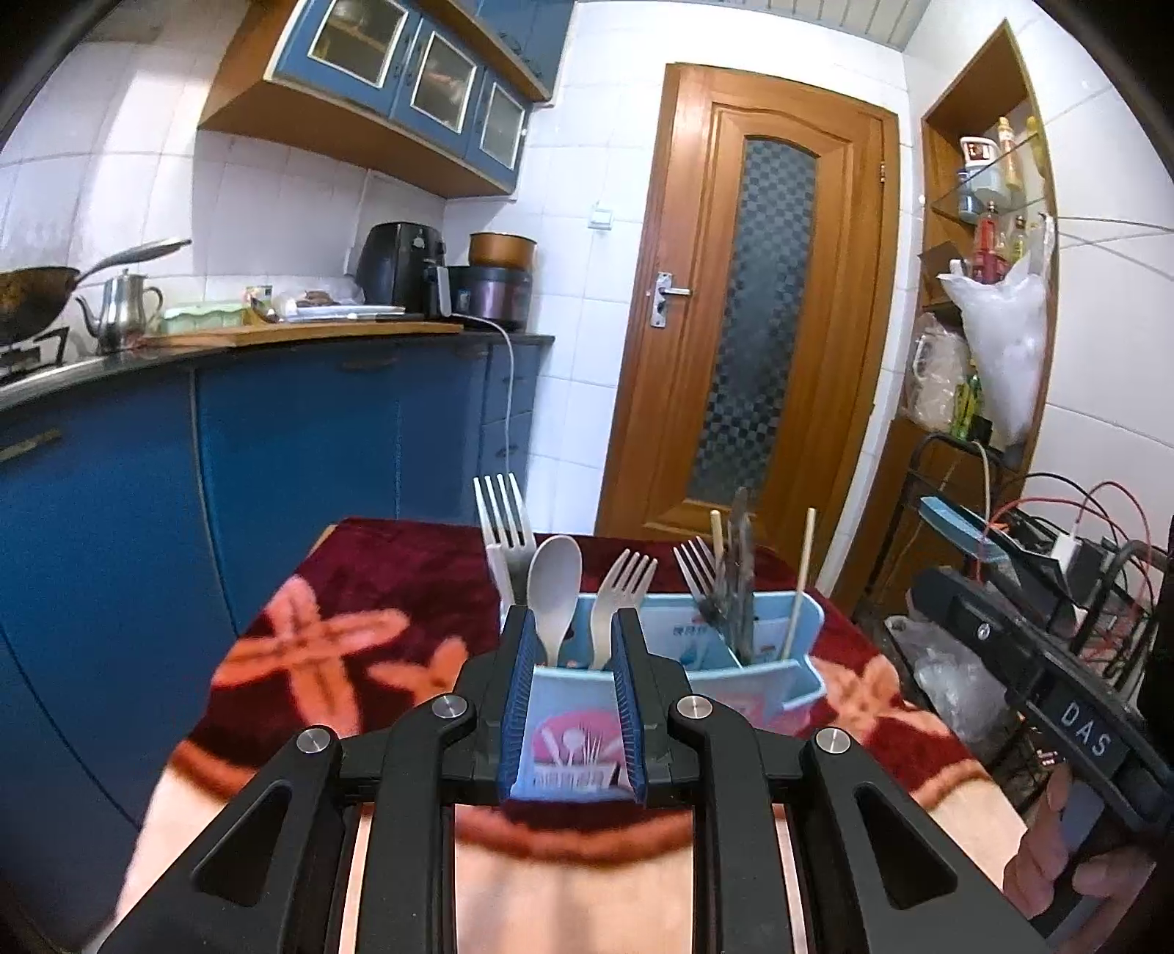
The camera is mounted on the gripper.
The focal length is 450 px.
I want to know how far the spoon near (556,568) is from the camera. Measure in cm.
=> Looks like 22.0 cm.
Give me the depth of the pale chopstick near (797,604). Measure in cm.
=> About 26.2 cm from the camera.
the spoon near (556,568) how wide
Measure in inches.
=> Approximately 1.0 in.
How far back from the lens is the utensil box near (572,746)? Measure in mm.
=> Depth: 197 mm.
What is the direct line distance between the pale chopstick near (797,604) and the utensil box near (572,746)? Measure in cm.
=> roughly 16.6 cm
